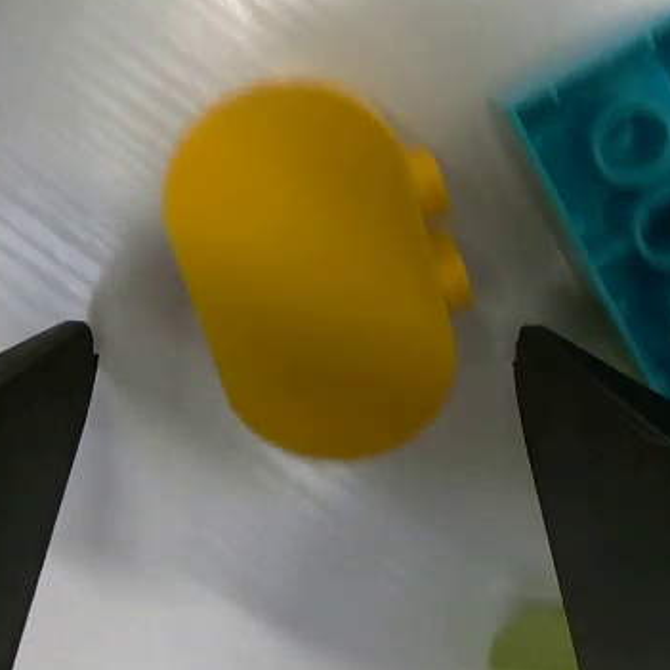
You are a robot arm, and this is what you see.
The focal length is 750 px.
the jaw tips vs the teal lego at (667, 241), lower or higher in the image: lower
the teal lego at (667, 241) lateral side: right
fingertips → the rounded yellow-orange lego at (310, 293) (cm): 3.4
